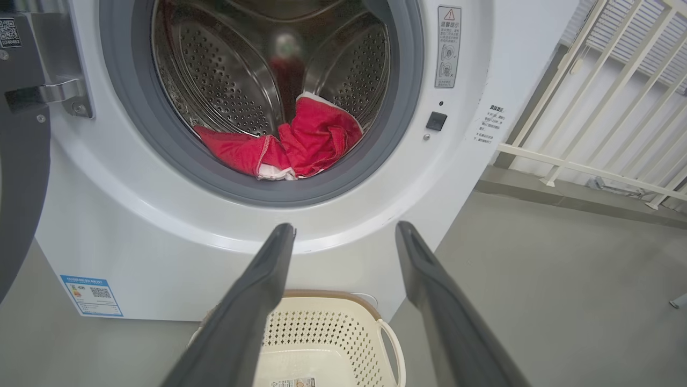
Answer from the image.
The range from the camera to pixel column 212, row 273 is 40 cm.
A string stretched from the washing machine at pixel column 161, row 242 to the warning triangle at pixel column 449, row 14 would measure 44 cm.
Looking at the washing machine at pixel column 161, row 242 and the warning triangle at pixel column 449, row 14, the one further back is the washing machine.
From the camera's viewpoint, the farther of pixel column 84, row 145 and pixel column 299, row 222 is pixel column 299, row 222.
